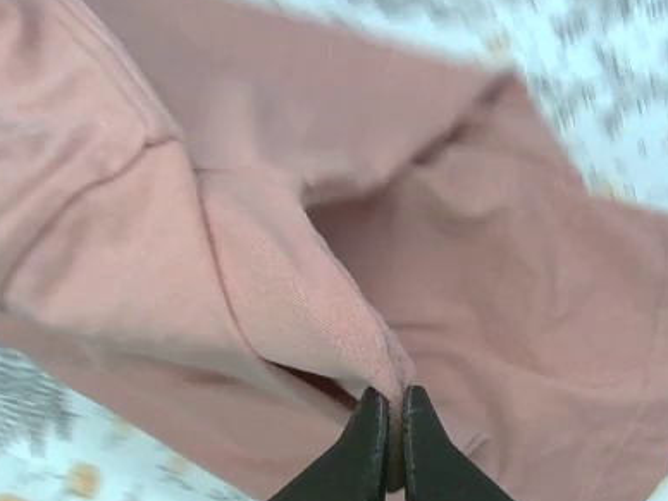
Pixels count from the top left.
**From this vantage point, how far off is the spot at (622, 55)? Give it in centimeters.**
31.7

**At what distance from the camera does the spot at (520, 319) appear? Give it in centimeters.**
27.2

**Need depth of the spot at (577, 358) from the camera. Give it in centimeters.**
26.5

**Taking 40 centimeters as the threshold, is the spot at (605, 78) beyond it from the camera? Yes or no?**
No.

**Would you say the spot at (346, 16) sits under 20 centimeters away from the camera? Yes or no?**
No.

